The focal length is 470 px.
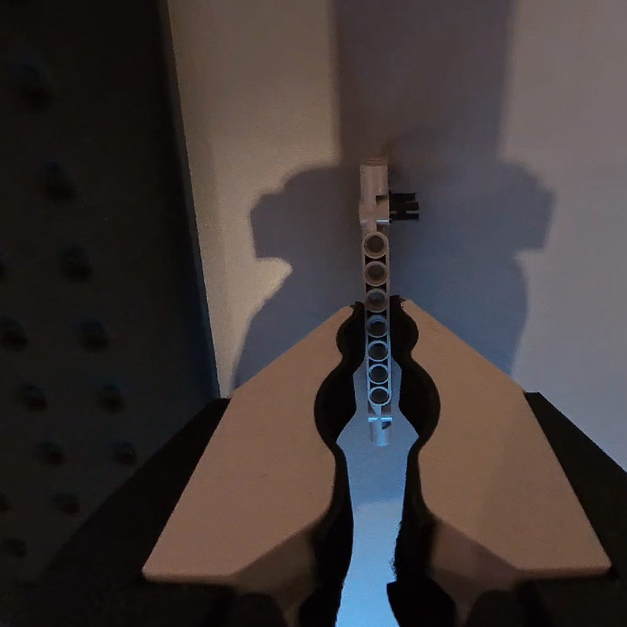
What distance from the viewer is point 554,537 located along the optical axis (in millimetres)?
61

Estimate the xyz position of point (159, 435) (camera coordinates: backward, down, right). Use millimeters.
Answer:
(-165, 42, -49)

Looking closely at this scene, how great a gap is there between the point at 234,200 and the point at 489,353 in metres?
0.101

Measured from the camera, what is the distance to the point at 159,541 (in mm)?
70

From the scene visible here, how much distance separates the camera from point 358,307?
5.09 inches

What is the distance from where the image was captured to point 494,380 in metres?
0.094

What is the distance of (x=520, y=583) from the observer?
57mm

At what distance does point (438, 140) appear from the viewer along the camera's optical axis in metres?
0.142

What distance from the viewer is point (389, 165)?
0.146 meters

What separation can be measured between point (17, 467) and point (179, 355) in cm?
6.9

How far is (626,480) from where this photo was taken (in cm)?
6.8

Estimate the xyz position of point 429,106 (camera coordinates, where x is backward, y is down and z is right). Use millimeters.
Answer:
(-140, -60, 36)

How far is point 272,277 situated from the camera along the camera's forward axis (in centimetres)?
16.3

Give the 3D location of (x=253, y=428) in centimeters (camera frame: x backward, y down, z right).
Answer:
(-8.9, 2.2, -1.0)
